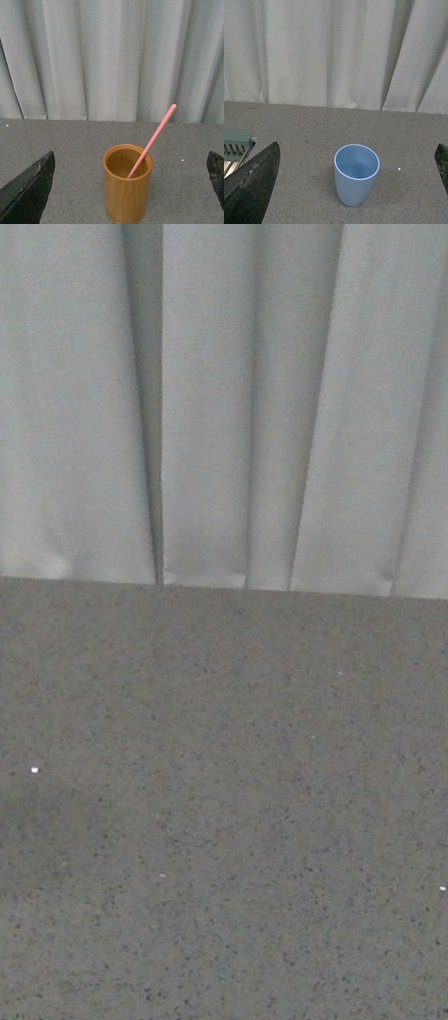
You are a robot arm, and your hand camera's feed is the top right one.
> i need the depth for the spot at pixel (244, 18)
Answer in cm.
53.8 centimeters from the camera.
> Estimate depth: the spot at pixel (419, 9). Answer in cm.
The depth is 48.6 centimeters.
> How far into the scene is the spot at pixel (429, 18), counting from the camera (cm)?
That's 50.2 centimeters.
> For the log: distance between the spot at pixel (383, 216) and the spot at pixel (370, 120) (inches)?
Roughly 12.4 inches in a straight line.
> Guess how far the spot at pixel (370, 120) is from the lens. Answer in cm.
Roughly 61.2 centimeters from the viewpoint.
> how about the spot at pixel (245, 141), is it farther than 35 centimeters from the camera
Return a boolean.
true
